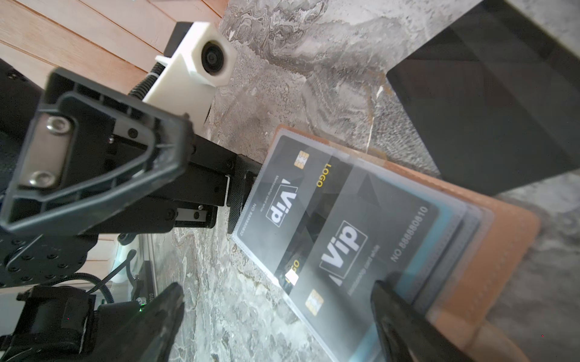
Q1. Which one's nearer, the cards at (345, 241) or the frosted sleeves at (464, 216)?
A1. frosted sleeves

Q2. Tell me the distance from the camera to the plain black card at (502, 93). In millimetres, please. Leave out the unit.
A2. 89

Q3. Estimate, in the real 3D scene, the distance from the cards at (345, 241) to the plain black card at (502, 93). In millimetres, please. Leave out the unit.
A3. 94

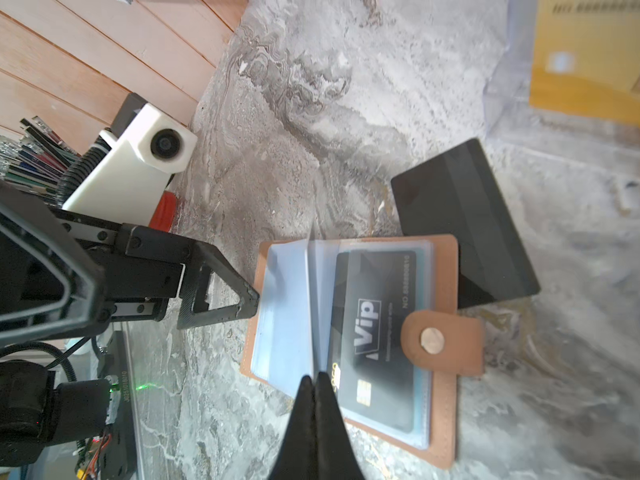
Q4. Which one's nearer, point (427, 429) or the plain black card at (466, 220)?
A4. point (427, 429)

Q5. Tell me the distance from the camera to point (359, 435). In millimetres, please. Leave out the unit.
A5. 156

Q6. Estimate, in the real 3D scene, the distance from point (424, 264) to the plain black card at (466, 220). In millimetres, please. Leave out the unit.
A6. 33

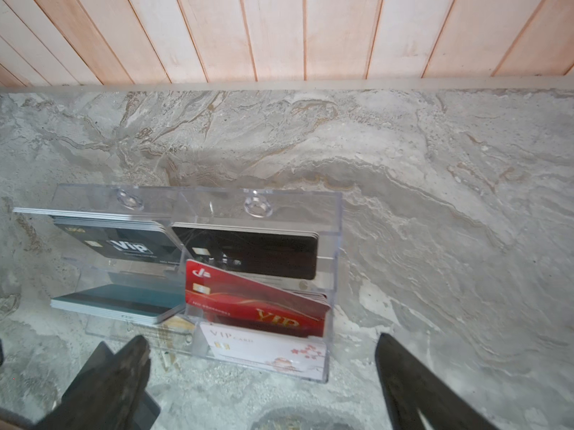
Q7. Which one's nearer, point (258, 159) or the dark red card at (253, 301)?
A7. dark red card at (253, 301)

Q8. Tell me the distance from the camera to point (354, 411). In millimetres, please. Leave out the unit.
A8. 182

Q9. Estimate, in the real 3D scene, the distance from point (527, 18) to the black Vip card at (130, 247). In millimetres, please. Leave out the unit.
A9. 402

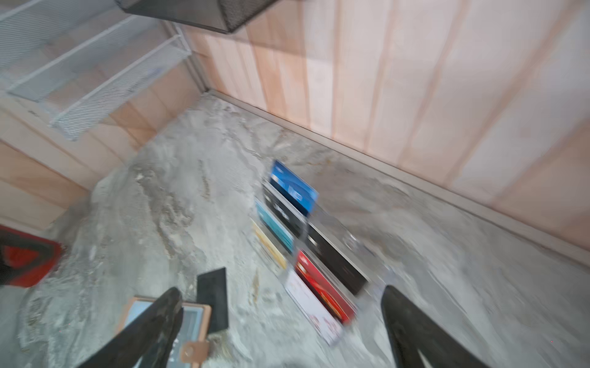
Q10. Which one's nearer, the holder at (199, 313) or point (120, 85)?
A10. holder at (199, 313)

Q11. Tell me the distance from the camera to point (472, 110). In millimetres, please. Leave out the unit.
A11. 264

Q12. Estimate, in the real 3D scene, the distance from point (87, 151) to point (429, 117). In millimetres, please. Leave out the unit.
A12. 789

